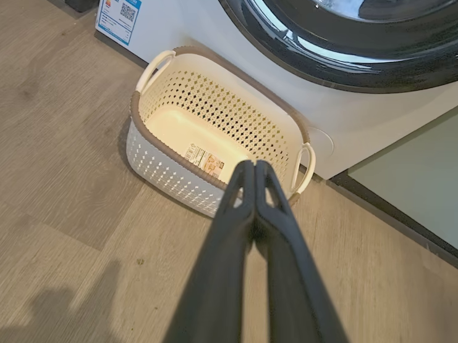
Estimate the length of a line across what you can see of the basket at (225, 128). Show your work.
Physical size ≈ 25.0 cm
Opposite edges: (177, 199), (257, 82)
Size in the image = √((257 − 177)² + (199 − 82)²) = 142 px
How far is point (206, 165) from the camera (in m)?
0.582
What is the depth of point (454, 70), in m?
0.400
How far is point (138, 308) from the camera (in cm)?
41.1
